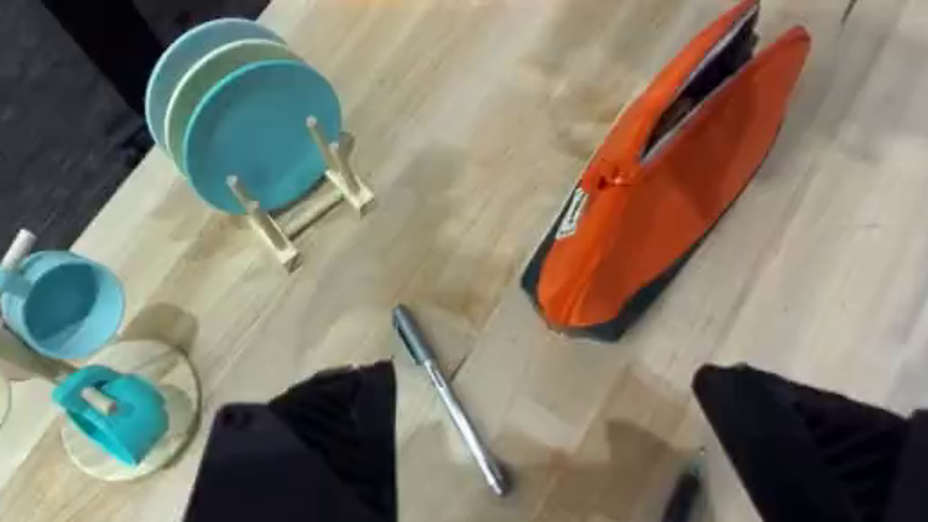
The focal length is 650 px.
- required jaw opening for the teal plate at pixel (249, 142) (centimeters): 11.1
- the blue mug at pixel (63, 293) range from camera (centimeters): 36.0
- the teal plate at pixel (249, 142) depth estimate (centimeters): 43.4
